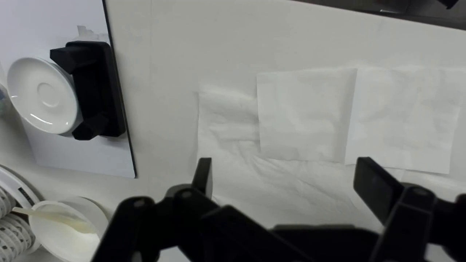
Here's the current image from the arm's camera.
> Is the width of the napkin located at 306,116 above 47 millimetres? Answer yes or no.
yes
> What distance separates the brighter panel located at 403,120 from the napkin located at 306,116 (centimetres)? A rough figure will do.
about 11 centimetres
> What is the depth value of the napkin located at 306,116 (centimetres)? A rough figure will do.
about 35 centimetres
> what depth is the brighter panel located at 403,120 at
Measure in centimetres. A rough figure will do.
about 32 centimetres
